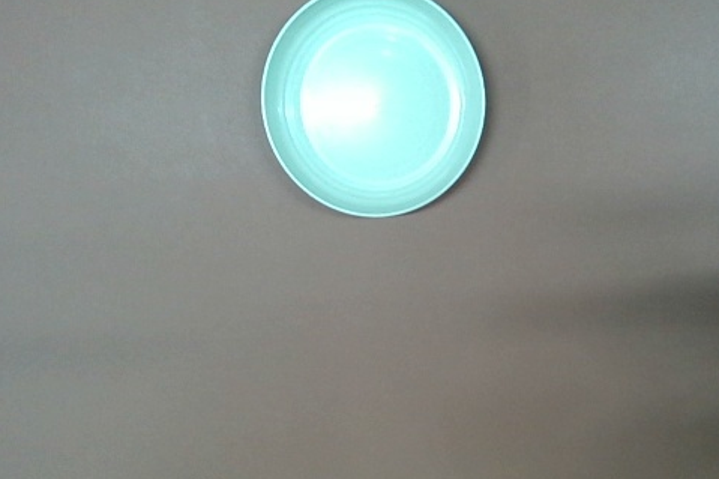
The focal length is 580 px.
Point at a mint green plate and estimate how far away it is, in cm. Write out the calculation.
Position in the image: (374, 93)
Opposite edges: (263, 99), (484, 99)
Apparent size = 484 - 263 = 221 px
Physical size ≈ 19.7 cm
Distance = focal length · physical size / apparent size = 580 · 19.7 / 221 = 51.7 cm
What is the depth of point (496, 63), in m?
0.53
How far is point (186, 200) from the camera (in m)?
0.56
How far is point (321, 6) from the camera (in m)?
0.50
